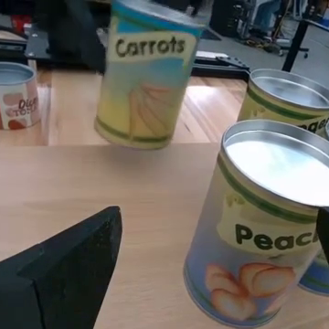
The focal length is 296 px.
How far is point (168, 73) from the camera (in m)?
0.226
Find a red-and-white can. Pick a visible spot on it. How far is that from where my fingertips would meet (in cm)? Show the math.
Where the fingertips would meet: at (226, 216), depth ≈ 10.9 cm
Red-and-white can: at (6, 94), depth ≈ 32.0 cm
Forward = object depth - fingertip depth = 32.0 - 10.9 = 21.1 cm
Right of the fingertips ≈ -21.9 cm
Down from the fingertips ≈ -9.7 cm
Distance = √(forward² + right² + down²) = √(21.1² + (-21.9)² + (-9.7)²) = 31.9 cm
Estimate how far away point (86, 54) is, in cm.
22.6
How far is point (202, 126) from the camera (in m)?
0.449
